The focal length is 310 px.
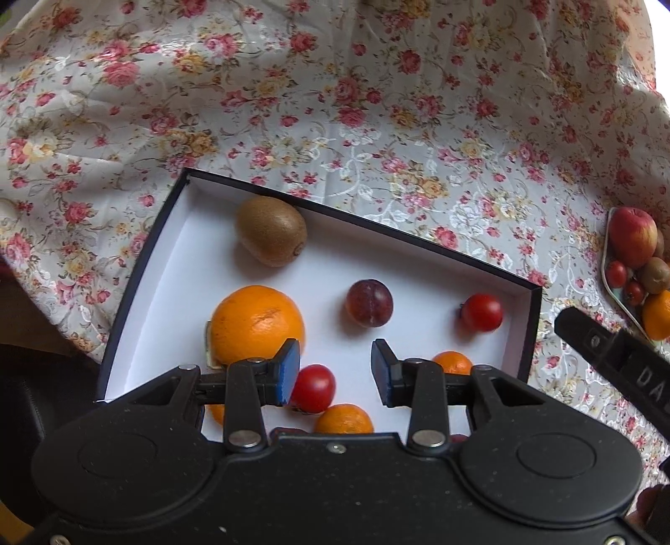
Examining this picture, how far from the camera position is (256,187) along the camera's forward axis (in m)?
0.230

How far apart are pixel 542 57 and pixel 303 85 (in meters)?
0.268

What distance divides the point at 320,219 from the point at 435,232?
0.109 metres

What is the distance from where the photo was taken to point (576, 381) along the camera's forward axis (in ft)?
0.809

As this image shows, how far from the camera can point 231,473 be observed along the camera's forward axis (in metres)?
0.049

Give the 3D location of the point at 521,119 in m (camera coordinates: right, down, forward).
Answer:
(0.222, -0.186, 0.297)

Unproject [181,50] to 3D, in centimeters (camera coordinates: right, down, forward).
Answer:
(-12.5, -17.9, 17.9)

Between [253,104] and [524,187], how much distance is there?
1.018ft

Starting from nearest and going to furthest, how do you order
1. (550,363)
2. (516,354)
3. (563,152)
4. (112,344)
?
1. (112,344)
2. (516,354)
3. (550,363)
4. (563,152)

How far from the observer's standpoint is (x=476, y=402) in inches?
3.20

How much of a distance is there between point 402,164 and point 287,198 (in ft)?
0.452

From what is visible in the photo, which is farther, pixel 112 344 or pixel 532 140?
pixel 532 140

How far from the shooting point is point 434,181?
0.984 feet

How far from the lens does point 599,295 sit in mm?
278

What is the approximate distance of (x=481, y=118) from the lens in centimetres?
30.5

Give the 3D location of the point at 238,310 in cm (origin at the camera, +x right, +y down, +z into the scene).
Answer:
(-6.0, 2.3, 18.3)

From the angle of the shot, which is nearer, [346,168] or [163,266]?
[163,266]

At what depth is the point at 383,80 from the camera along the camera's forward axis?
277mm

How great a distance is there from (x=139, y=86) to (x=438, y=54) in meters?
0.282

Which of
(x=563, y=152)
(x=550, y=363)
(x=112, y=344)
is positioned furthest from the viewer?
(x=563, y=152)

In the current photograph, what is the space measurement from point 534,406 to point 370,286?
168mm

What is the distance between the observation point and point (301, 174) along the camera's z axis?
0.938ft

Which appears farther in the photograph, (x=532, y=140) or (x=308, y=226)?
(x=532, y=140)
